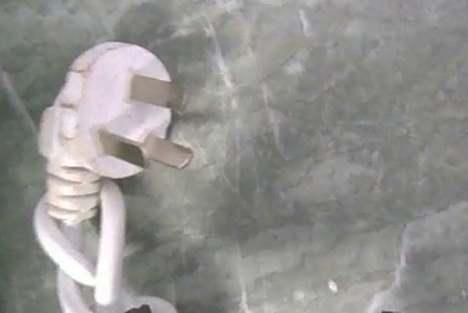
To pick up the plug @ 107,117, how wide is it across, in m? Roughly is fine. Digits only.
0.04
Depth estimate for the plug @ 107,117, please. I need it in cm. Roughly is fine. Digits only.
15
